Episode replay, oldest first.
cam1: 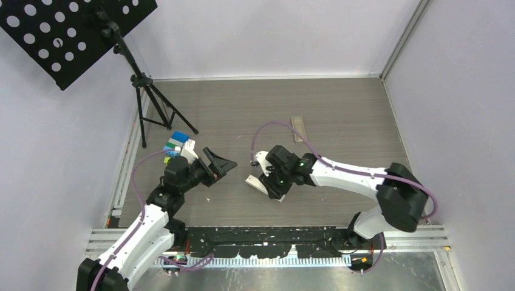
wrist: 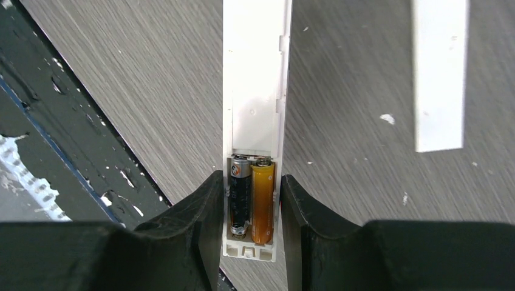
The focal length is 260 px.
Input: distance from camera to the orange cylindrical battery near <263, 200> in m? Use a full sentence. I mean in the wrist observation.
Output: Measured from the camera, the orange cylindrical battery near <263, 200> is 0.129 m away.
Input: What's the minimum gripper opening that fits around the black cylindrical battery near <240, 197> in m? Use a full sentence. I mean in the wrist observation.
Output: The real width of the black cylindrical battery near <240, 197> is roughly 0.011 m.
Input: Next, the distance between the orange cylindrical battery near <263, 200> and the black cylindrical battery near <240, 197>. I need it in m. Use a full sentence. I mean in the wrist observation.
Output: The distance of the orange cylindrical battery near <263, 200> from the black cylindrical battery near <240, 197> is about 0.012 m.
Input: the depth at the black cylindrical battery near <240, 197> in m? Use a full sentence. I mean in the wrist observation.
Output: The camera depth at the black cylindrical battery near <240, 197> is 0.131 m.
